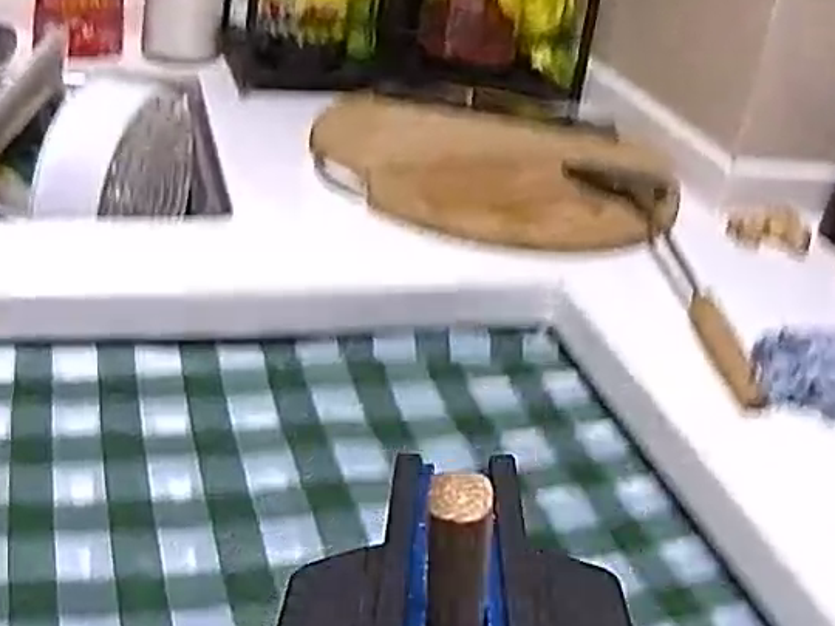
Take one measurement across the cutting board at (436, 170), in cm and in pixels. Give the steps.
Physical size ~ 27.1 cm
Opposite edges: (313, 152), (615, 198)
Size in pixels = sqrt((615 - 313)**2 + (198 - 152)**2) = 305 px
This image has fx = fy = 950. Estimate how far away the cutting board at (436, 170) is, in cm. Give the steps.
Distance = focal length * physical size / size in pixels = 950 * 27.1 / 305 = 84.4 cm
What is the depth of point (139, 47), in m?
1.055
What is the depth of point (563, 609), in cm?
9.1
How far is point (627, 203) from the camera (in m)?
0.836
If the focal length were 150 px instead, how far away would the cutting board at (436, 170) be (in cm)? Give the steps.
Distance = focal length * physical size / size in pixels = 150 * 27.1 / 305 = 13.3 cm
